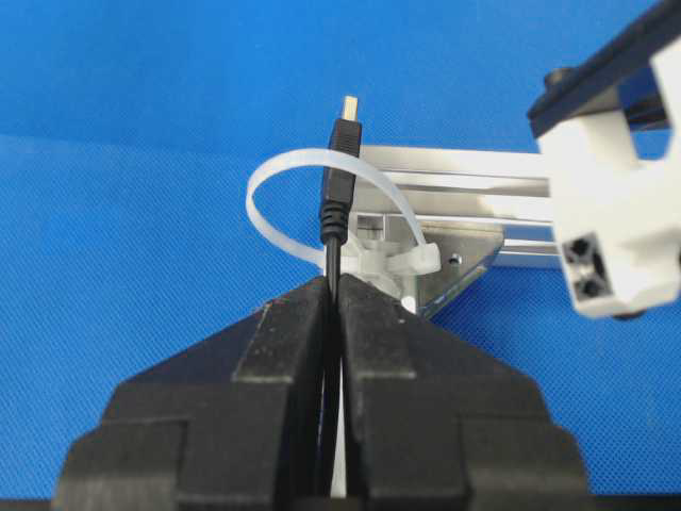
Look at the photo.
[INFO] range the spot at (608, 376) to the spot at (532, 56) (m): 0.15
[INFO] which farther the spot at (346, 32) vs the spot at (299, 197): spot at (346, 32)
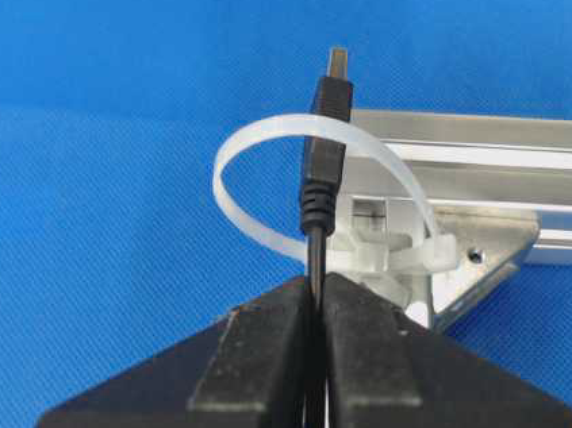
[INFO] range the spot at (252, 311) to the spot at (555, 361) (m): 0.12
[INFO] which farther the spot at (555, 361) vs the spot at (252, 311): spot at (555, 361)
